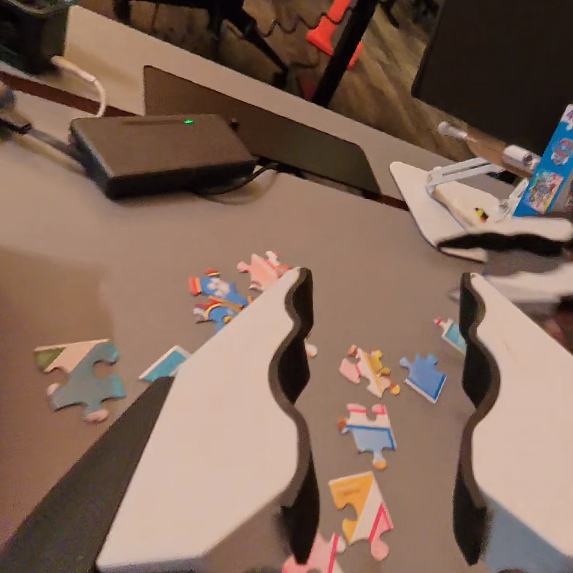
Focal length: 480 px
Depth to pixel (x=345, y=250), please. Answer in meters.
0.466 meters or so.
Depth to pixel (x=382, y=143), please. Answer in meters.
0.672 meters or so.
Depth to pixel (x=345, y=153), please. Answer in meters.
0.601 meters or so.
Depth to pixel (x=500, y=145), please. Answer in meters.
0.437 meters or so.
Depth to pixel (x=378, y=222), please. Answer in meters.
0.524 meters or so.
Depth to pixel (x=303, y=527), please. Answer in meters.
0.070 meters or so.
